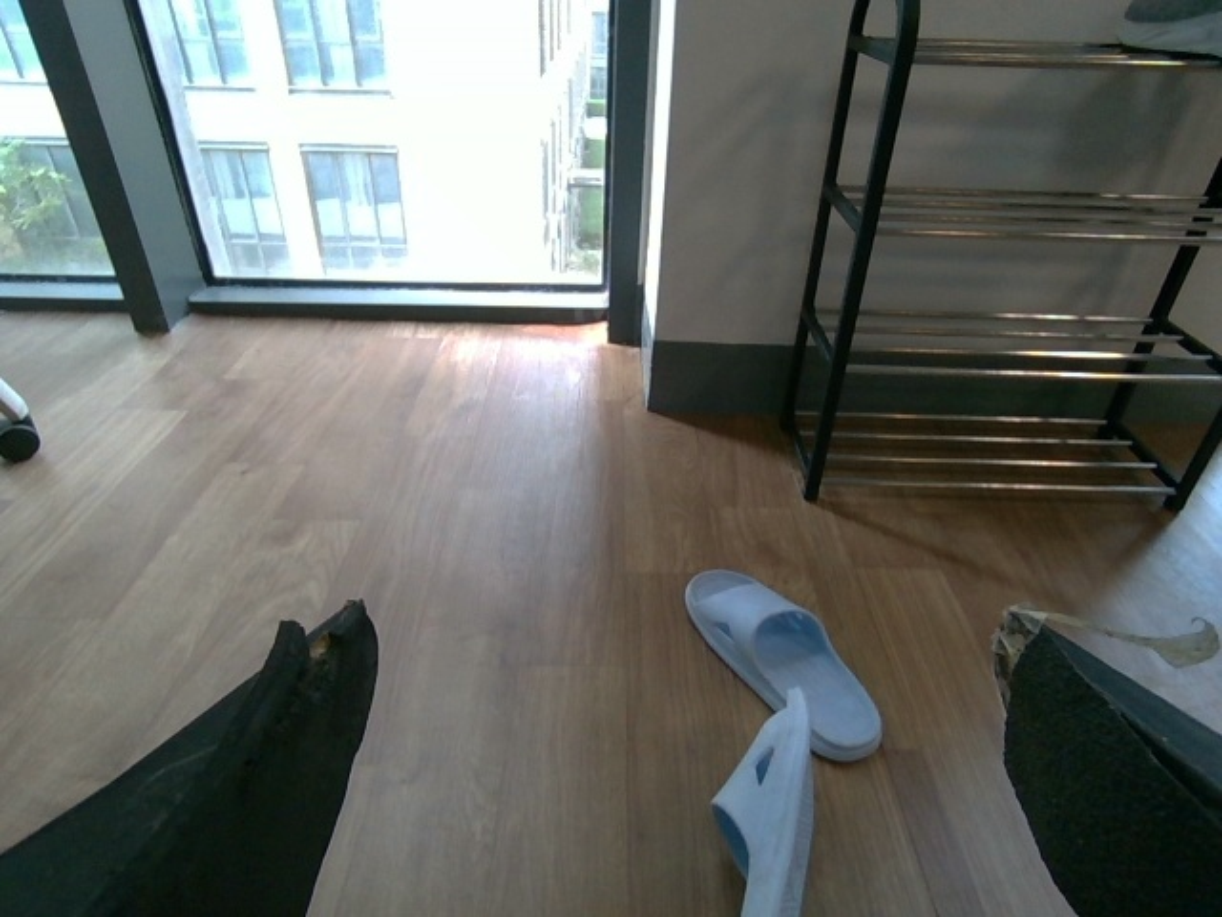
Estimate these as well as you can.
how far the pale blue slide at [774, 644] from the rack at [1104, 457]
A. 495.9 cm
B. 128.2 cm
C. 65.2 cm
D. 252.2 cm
C.
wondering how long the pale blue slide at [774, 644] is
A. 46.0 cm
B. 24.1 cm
B.
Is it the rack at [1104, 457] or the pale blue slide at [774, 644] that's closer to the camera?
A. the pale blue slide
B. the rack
A.
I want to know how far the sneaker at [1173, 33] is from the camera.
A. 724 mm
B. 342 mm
A.
